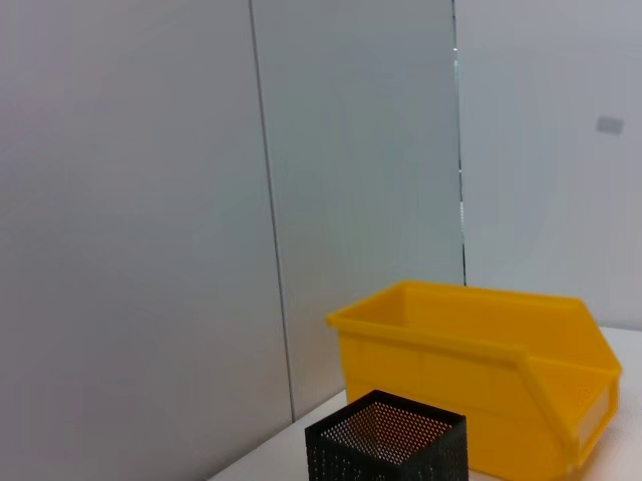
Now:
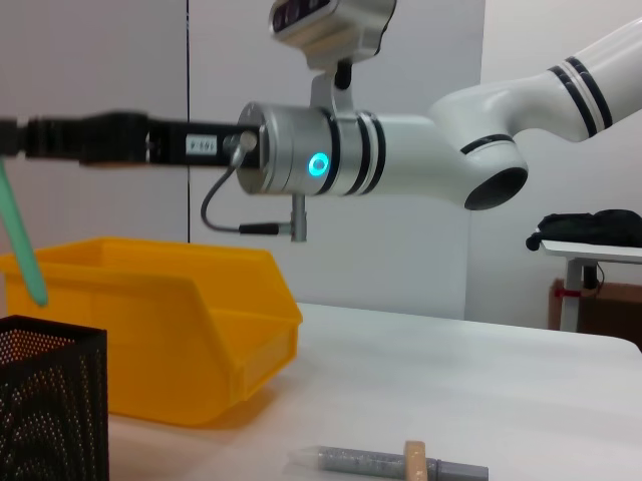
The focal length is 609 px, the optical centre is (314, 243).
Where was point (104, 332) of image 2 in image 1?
[463, 418]
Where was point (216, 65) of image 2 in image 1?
[489, 86]
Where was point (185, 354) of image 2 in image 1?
[515, 418]
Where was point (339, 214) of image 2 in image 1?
[636, 231]
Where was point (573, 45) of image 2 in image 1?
out of view
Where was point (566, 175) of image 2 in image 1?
out of view
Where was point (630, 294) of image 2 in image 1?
out of view
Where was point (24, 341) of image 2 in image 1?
[385, 413]
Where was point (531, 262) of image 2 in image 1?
out of view
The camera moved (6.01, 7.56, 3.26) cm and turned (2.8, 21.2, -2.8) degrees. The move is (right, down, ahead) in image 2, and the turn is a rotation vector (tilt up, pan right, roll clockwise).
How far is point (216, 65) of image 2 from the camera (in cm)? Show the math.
Match in image 1: (489, 86)
Lens distortion: small
Without the rotation = (489, 86) rotated by (-2.8, -21.2, 2.8) degrees = (265, 126)
Disparity in y = 126 - 65 = 61 px
Pixels from centre = 126 - 243 = -117 px
Depth = (focal length · move down - pixels from centre · move ahead) / disparity = (609 · 7.56 - (-117) · 3.26) / 61 = (4604.04 - (-381.42)) / 61 = 4985.46 / 61 = 81.7 cm
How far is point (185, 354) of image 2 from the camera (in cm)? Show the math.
Match in image 1: (515, 418)
Lens distortion: small
Without the rotation = (515, 418) rotated by (-2.8, -21.2, 2.8) degrees = (275, 446)
Disparity in y = 446 - 354 = 92 px
Pixels from centre = 446 - 243 = 203 px
Depth = (focal length · move down - pixels from centre · move ahead) / disparity = (609 · 7.56 - 203 · 3.26) / 92 = (4604.04 - 661.78) / 92 = 3942.26 / 92 = 42.9 cm
